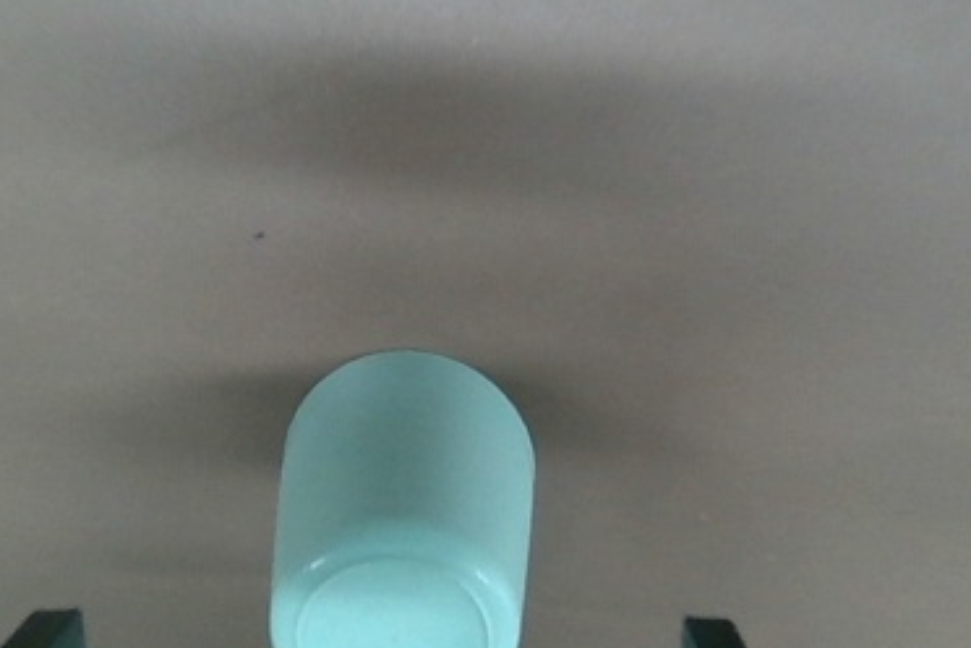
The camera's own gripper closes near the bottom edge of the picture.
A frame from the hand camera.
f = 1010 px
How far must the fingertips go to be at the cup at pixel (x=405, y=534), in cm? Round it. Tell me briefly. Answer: 5 centimeters.
